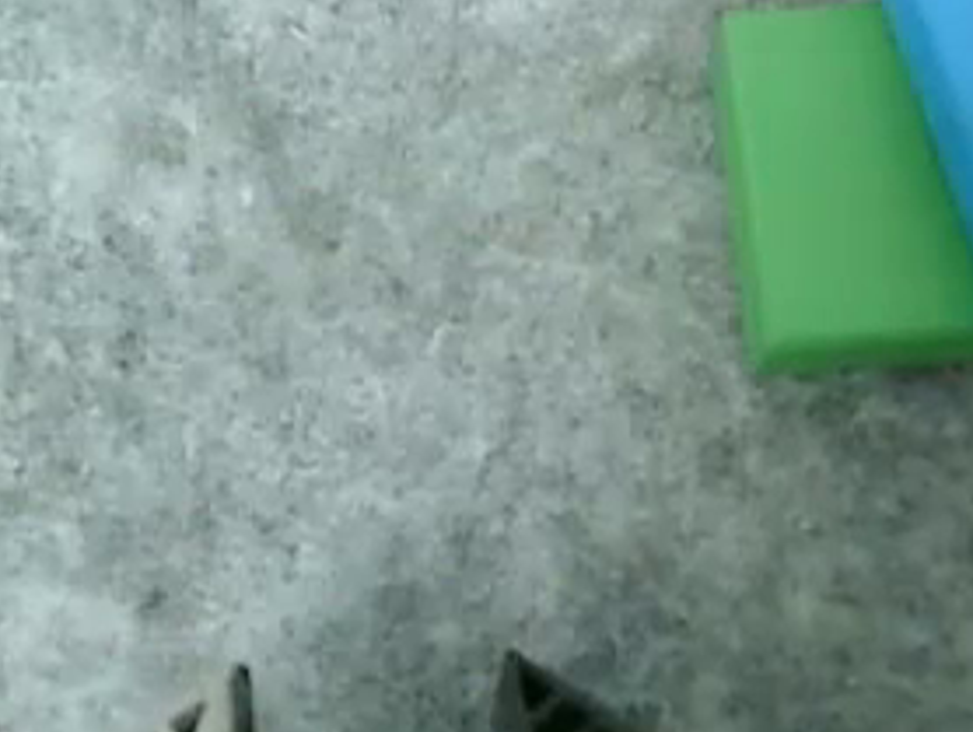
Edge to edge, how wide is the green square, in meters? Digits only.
0.019
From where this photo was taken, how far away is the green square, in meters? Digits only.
0.142
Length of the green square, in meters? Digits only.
0.034
